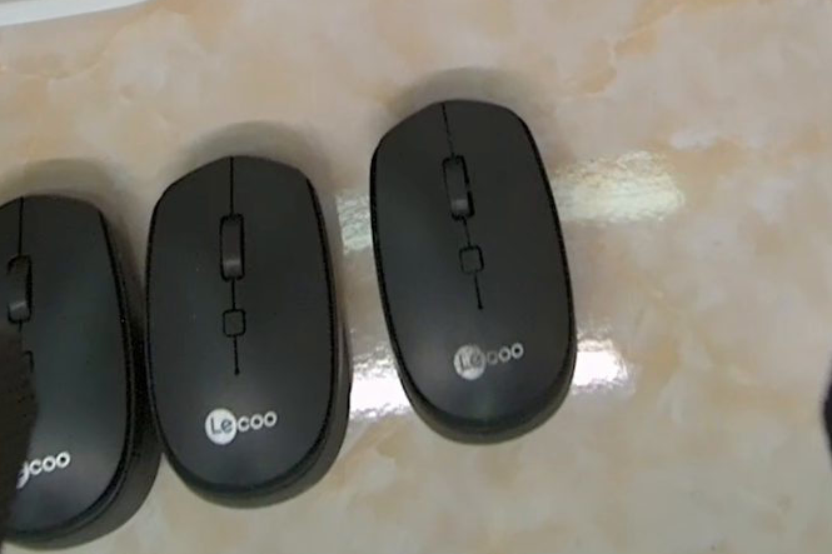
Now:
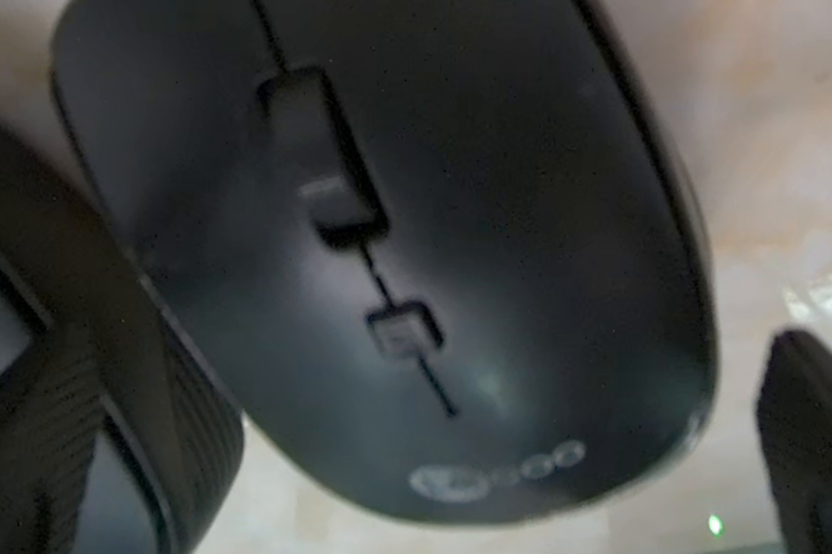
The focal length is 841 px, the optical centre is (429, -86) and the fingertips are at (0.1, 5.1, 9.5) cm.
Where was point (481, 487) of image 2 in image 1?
[481, 366]
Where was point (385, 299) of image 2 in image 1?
[467, 243]
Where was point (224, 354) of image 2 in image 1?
[394, 273]
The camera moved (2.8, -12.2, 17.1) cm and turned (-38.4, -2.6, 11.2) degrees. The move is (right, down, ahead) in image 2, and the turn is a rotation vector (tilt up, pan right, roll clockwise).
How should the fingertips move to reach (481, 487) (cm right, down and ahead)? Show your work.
In image 1: (481, 366)
Lens distortion: small
Without the rotation = (481, 366) rotated by (38.4, 2.6, -11.2) degrees = (539, -253)
Parallax in y = -253 - 487 = -740 px
Pixels from centre = -253 - (-86) = -167 px
Depth = (focal length * move down - pixels from centre * move ahead) / parallax = (841 * (-12.2) - (-167) * 17.1) / (-740) = (-10260.2 - (-2855.7)) / (-740) = -7404.5 / (-740) = 10.0 cm
Right of the camera ≈ 0.6 cm
Down from the camera ≈ 6.3 cm
Offset = (right, down, depth) - fingertips = (0.6, 6.3, 10.0) - (0.1, 5.1, 9.5) = (0.5, 1.2, 0.5) cm
Would the fingertips close on that exact spot? maybe
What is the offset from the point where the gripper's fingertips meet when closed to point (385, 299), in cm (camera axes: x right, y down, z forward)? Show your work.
In image 1: (467, 243)
Lens distortion: small
Without the rotation = (467, 243) rotated by (38.4, 2.6, -11.2) degrees = (511, -358)
Parallax in y = -358 - 299 = -657 px
Pixels from centre = -358 - (-86) = -272 px
Depth = (focal length * move down - pixels from centre * move ahead) / parallax = (841 * (-12.2) - (-272) * 17.1) / (-657) = (-10260.2 - (-4651.2)) / (-657) = -5609 / (-657) = 8.5 cm
Right of the camera ≈ -0.4 cm
Down from the camera ≈ 3.7 cm
Offset = (right, down, depth) - fingertips = (-0.4, 3.7, 8.5) - (0.1, 5.1, 9.5) = (-0.5, -1.4, -1.0) cm
Would the fingertips close on that exact spot? maybe
